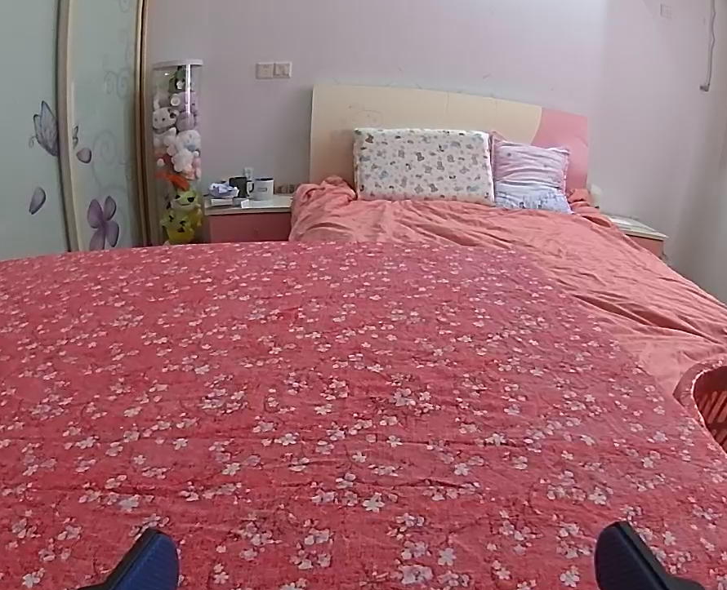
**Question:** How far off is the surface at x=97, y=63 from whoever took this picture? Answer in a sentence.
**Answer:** In this image, the depth of the surface at x=97, y=63 is roughly 1.73 meters.

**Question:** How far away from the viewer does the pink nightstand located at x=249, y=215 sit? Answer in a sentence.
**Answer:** The photo places the pink nightstand located at x=249, y=215 at a depth of 2.24 meters.

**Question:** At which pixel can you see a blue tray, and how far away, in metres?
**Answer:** I can't find the blue tray in this picture.

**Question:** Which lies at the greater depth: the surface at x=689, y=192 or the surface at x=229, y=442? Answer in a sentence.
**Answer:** Measured from the camera, the farther of the surface at x=689, y=192 and the surface at x=229, y=442 is the surface at x=689, y=192.

